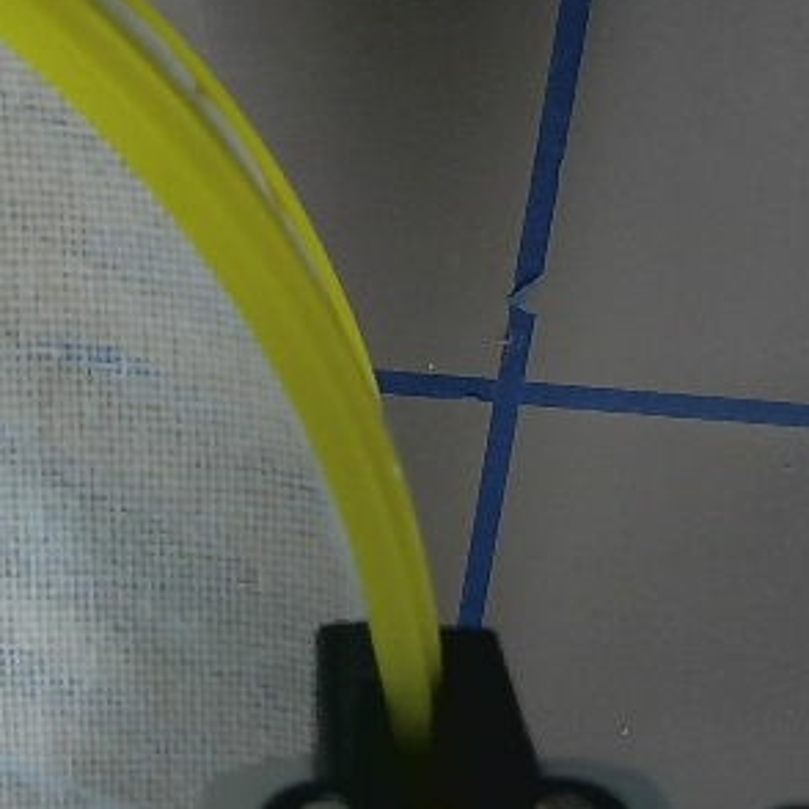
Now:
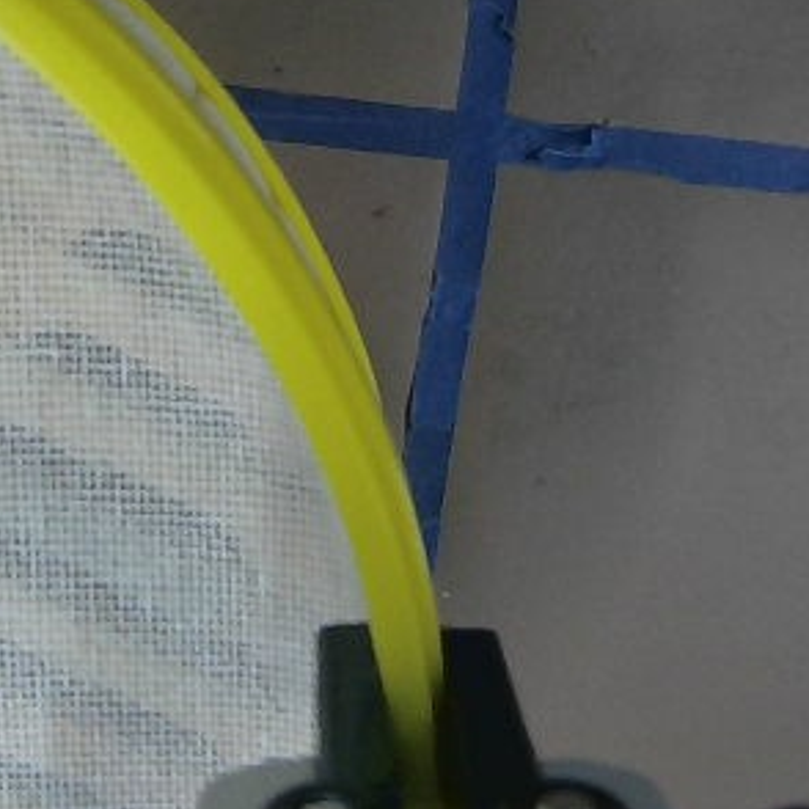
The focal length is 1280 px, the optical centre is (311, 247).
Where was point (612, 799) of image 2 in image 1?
on the gripper
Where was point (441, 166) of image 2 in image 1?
out of view
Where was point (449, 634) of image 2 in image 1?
on the gripper
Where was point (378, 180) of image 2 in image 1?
out of view
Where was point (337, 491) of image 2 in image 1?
moved
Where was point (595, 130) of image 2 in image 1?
out of view
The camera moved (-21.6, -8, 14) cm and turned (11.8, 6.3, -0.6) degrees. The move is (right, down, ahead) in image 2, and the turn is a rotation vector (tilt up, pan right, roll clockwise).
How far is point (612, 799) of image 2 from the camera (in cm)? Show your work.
In image 1: it moves with the camera, so can't triangulate
Depth by eye ≈ 11.5 cm
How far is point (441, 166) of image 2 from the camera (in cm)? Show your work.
In image 1: out of view, so can't triangulate
Depth by eye ≈ 25.6 cm
